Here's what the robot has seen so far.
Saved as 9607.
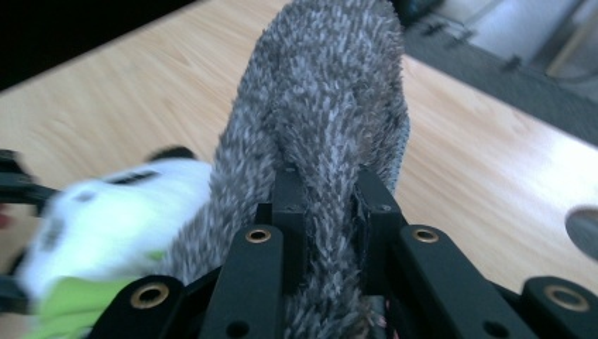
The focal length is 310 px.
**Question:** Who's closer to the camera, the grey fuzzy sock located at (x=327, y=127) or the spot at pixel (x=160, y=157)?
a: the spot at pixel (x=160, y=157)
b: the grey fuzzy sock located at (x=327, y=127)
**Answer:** b

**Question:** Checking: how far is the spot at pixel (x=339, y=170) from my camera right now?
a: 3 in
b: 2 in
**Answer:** a

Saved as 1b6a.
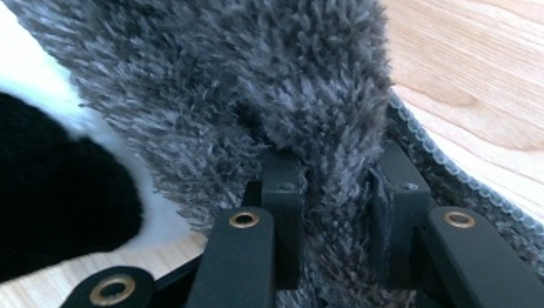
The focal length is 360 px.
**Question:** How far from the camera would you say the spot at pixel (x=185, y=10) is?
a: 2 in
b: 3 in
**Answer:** b

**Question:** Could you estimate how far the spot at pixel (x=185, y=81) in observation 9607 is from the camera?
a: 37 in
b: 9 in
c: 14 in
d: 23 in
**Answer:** c

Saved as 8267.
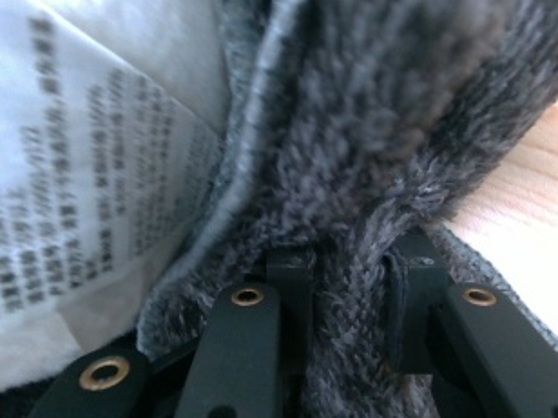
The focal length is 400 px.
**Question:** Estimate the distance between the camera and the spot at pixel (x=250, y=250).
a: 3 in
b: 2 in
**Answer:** a

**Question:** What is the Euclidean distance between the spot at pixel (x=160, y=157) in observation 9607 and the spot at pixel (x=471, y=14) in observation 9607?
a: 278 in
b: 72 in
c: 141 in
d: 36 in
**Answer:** b

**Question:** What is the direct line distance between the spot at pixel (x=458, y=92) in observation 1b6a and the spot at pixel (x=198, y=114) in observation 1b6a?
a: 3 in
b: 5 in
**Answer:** b

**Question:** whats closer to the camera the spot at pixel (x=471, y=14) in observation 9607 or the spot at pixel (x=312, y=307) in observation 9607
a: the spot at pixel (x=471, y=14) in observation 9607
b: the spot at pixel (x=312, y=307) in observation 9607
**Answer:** b

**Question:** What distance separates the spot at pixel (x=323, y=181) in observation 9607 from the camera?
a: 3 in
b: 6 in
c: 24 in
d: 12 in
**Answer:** a

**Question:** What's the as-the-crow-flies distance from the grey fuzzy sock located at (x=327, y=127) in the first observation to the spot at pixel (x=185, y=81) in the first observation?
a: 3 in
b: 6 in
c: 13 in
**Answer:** c

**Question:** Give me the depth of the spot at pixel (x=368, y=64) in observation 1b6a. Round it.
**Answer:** 3 in.

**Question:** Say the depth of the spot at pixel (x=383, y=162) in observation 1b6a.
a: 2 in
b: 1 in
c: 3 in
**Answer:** c

